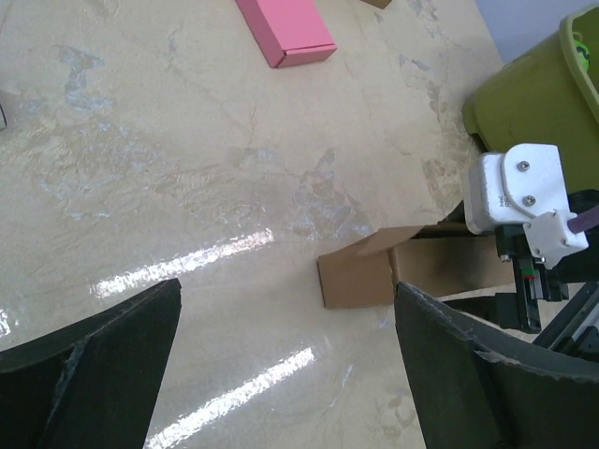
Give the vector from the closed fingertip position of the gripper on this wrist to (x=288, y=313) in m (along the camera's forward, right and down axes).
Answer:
(0.182, -0.007, 0.054)

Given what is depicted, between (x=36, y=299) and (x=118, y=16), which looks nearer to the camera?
(x=36, y=299)

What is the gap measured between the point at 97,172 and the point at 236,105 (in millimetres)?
147

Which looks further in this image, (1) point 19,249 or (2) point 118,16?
(2) point 118,16

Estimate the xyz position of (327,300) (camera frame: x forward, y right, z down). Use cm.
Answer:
(34.6, 2.0, 6.9)

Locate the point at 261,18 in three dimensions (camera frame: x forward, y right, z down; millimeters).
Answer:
(384, -47, -222)

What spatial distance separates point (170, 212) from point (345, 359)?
209 mm

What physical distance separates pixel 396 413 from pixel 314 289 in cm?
15.2

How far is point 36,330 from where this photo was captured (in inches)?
9.18

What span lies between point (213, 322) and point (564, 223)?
0.25 metres

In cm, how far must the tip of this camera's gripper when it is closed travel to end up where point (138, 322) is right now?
5.8

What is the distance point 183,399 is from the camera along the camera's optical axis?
0.875 ft

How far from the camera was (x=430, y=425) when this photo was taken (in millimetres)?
106

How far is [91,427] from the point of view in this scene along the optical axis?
0.09 metres

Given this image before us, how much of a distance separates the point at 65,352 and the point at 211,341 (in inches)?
8.73

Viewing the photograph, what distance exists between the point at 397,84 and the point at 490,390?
0.51 metres

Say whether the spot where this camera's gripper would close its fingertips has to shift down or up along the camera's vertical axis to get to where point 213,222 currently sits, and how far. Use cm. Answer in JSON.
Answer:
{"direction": "up", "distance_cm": 2.9}

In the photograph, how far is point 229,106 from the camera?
357mm

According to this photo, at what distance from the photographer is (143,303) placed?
11.4 cm

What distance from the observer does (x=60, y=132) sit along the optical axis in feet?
0.89

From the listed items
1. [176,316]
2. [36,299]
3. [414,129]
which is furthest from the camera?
[414,129]

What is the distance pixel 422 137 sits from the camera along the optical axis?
1.673ft

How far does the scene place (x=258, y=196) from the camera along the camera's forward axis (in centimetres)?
34.6

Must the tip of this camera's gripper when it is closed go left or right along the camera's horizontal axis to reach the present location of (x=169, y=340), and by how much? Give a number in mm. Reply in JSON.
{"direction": "left", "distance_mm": 43}

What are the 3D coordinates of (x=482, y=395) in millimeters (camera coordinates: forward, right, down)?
(75, 37, 35)

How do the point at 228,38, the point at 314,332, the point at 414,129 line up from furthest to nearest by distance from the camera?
the point at 414,129, the point at 228,38, the point at 314,332

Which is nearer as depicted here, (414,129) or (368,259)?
(368,259)
